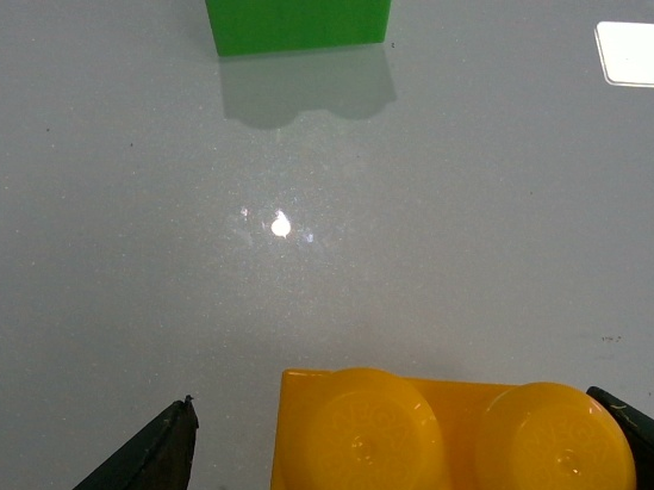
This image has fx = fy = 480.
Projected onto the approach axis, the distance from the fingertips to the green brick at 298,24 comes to 11.9cm.
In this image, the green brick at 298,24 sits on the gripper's left.
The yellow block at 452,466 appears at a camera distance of 8.3cm.
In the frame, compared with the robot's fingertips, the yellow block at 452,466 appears lower.
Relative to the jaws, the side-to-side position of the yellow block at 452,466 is 1.2cm to the right.
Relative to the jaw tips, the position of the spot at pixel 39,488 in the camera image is lower.
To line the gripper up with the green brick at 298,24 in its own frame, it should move 2.1cm to the left and 6.8cm up.
